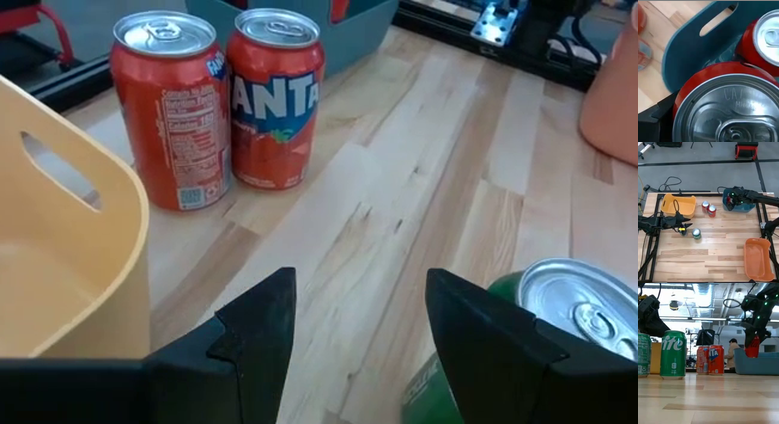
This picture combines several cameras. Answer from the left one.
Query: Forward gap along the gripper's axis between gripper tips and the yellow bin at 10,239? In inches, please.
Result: around 5.0in
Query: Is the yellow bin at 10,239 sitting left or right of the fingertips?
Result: left
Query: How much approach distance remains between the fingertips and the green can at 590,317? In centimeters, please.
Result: around 1.4cm
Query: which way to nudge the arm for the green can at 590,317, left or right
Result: right
